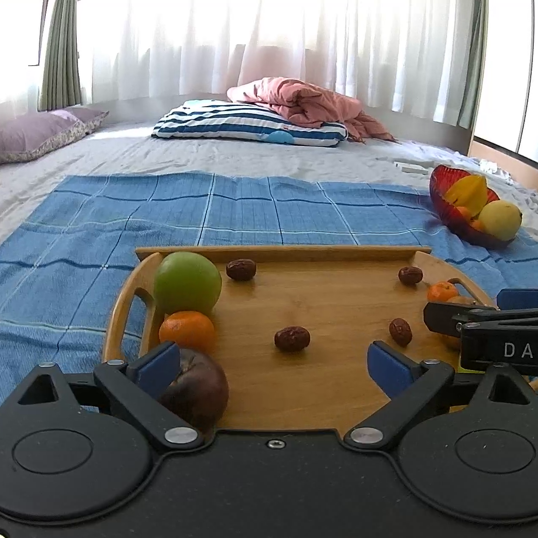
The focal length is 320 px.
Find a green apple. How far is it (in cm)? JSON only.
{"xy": [188, 282], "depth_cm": 25.0}
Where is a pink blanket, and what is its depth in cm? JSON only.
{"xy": [309, 106], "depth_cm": 104.5}
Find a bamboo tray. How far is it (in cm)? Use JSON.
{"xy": [344, 293], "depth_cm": 33.5}
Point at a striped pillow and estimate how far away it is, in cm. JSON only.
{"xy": [198, 117], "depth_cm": 104.9}
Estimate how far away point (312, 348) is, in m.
0.266
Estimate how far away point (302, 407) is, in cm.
21.6
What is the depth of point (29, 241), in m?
0.360
